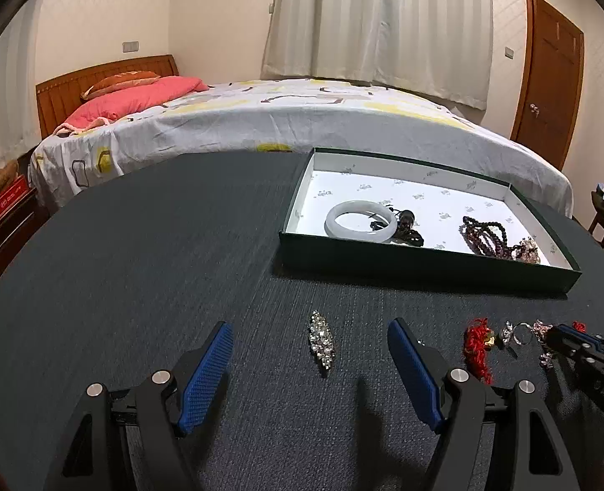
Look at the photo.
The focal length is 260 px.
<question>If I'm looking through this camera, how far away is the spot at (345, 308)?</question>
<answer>Roughly 17.6 centimeters.</answer>
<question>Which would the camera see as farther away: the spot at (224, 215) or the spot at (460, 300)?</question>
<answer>The spot at (224, 215).</answer>
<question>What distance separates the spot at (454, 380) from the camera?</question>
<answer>Roughly 6.4 centimeters.</answer>
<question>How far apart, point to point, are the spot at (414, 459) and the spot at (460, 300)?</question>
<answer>Roughly 13.3 centimeters.</answer>
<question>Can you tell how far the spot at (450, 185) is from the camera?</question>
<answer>Roughly 33.6 centimeters.</answer>
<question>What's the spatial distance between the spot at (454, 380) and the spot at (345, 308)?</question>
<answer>Roughly 11.4 centimeters.</answer>
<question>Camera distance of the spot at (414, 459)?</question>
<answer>Roughly 9.0 centimeters.</answer>
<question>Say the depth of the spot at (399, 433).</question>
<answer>Roughly 10.5 centimeters.</answer>
